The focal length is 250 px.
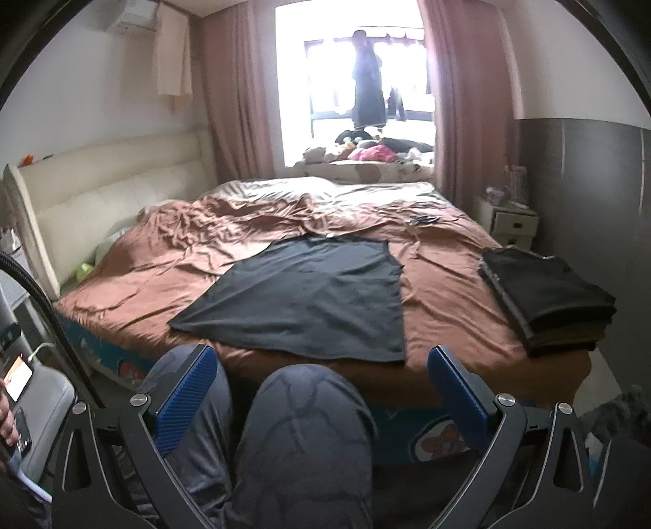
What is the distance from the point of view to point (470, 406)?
0.205ft

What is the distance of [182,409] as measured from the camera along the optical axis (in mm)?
63

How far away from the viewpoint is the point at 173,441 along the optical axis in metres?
0.05

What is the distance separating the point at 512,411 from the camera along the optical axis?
0.05 m

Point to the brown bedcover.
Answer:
[440, 285]
